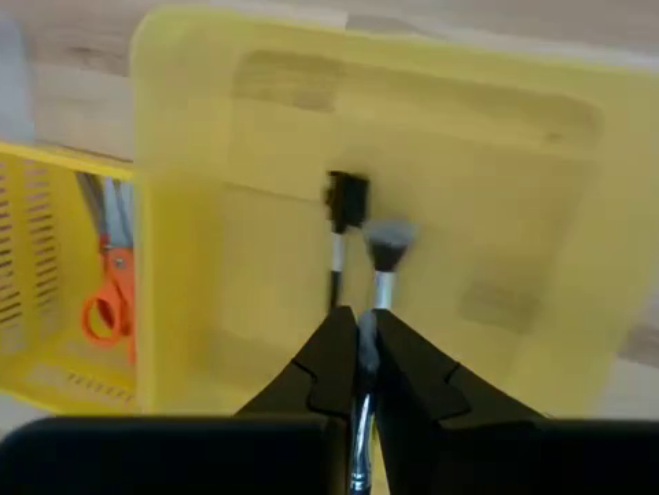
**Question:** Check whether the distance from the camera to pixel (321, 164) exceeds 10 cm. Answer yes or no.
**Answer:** Yes.

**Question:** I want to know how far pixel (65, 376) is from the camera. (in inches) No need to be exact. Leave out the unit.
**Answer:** 11

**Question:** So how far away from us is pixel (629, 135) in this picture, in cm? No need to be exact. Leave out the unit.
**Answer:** 19

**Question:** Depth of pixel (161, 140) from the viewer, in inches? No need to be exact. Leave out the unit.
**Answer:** 8

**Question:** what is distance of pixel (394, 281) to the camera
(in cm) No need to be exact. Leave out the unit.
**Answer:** 23

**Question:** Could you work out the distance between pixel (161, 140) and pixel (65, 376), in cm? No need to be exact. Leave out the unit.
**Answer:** 17

